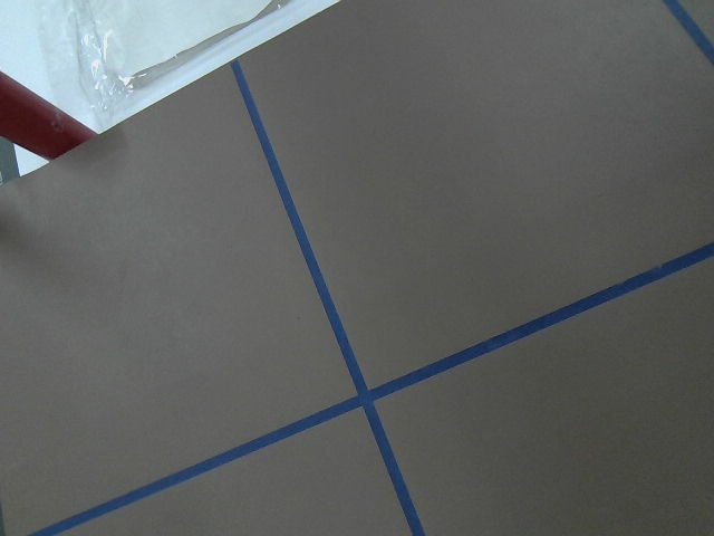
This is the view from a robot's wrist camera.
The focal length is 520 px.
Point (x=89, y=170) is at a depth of 55.1 centimetres.
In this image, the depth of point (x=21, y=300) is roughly 53.9 centimetres.
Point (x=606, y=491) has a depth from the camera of 37.8 centimetres.
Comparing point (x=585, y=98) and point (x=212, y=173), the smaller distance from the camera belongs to point (x=585, y=98).
